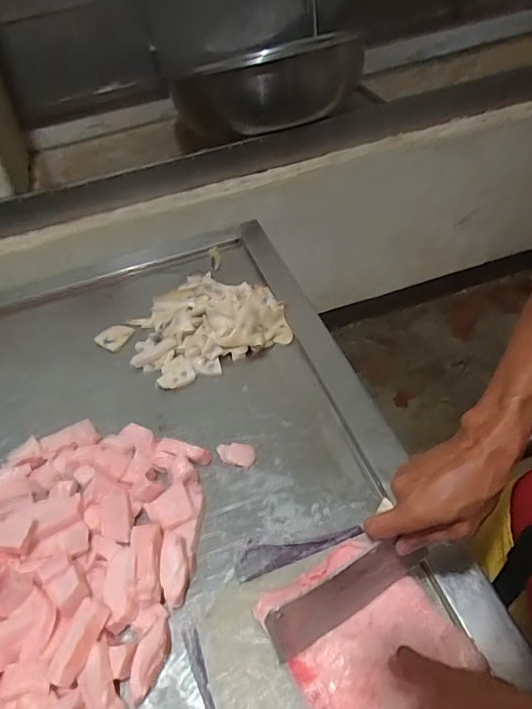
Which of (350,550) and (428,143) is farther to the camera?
(428,143)

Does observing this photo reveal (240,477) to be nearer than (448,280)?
Yes

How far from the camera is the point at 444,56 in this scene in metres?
2.058

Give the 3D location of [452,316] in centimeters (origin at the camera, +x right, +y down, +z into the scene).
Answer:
(75.1, -15.5, 195.4)

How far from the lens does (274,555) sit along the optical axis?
1.856ft

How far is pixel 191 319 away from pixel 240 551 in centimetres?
39.8

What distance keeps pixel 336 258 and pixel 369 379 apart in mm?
454

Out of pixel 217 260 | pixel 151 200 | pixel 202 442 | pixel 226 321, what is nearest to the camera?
pixel 202 442

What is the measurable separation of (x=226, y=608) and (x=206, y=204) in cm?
117.0

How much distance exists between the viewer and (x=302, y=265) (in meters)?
1.704

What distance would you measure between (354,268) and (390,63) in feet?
2.893

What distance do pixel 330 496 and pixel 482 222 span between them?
5.203 ft

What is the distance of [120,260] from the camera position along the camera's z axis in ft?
3.329

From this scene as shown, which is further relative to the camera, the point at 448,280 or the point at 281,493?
the point at 448,280

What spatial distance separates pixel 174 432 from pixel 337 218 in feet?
3.676

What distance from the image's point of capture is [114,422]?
0.729 m

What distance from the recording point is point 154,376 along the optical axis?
779 millimetres

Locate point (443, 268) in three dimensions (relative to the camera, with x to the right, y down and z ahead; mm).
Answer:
(715, -346, 1944)

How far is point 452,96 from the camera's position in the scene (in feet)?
5.027

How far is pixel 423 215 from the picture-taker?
1745mm

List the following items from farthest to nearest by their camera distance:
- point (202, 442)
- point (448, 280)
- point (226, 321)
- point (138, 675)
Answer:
point (448, 280) > point (226, 321) > point (202, 442) > point (138, 675)

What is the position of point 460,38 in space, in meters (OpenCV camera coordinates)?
(0.820, -1.330, 2.029)

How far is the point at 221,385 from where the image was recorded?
76.8 cm
